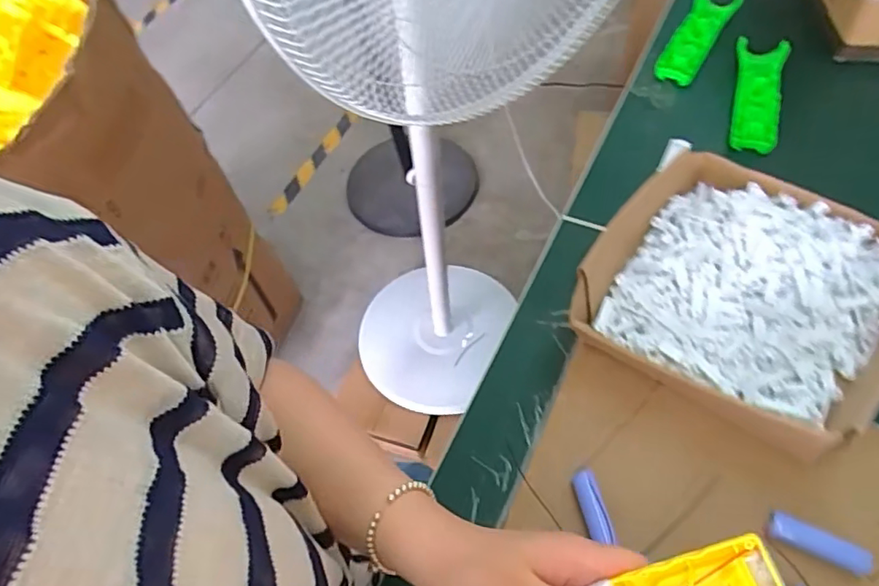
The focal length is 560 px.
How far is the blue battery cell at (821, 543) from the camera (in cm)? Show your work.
Edges: (768, 521), (874, 568)
Actual size ≈ 8.2 cm
Size in pixels = √((874 − 768)² + (568 − 521)²) = 116 px
Depth = focal length × actual size ÷ size in pixels = 560 × 8.2 ÷ 116 = 39.6 cm
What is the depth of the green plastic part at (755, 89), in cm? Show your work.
Edges: (746, 38), (736, 152)
Actual size ≈ 12.8 cm
Size in pixels = √((746 − 736)² + (152 − 38)²) = 114 px
Depth = focal length × actual size ÷ size in pixels = 560 × 12.8 ÷ 114 = 62.9 cm
